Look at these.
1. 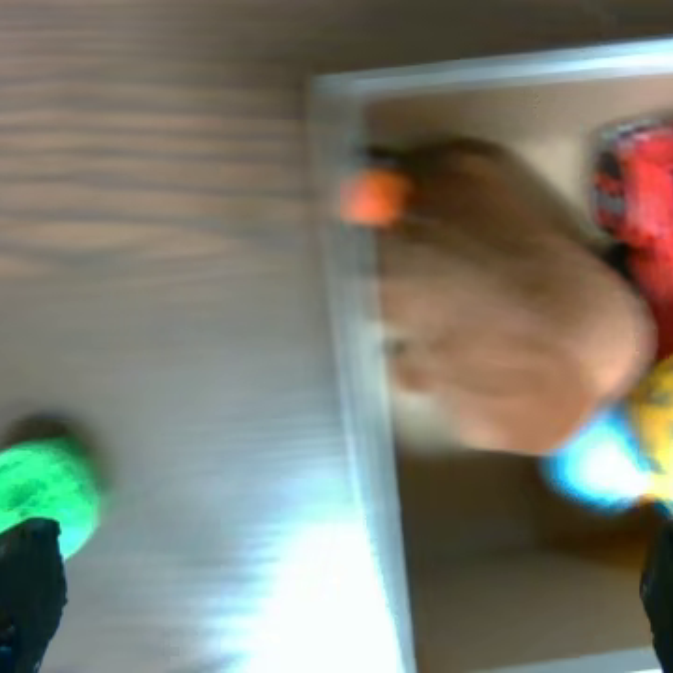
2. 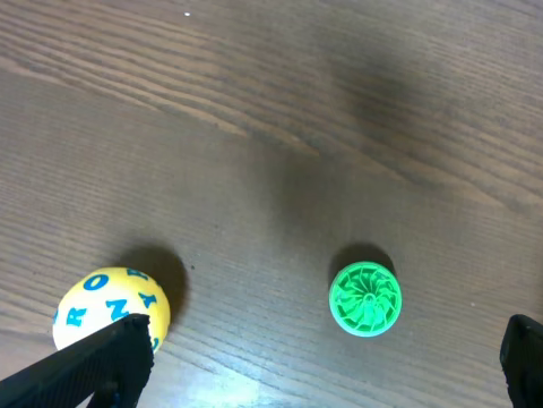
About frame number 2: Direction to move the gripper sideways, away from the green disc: left.
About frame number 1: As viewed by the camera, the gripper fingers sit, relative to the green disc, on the right.
